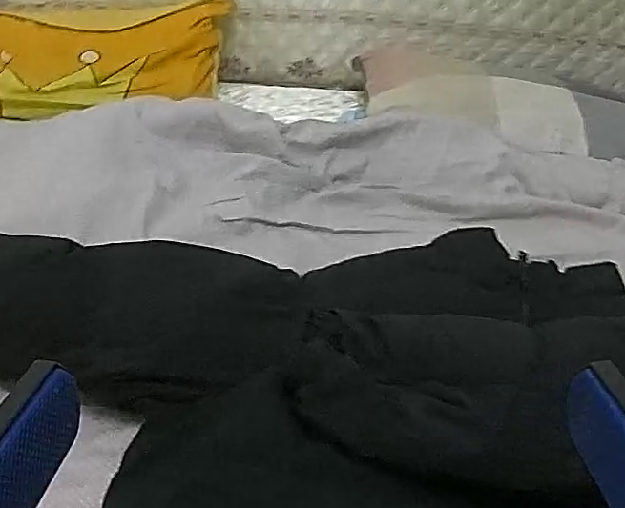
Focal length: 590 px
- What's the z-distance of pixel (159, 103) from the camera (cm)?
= 83.9
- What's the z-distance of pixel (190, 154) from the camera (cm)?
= 79.3
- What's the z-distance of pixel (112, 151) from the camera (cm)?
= 76.3
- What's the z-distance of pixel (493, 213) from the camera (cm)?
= 78.7
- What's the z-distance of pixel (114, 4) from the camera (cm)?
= 120.0
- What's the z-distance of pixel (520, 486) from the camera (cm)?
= 35.7
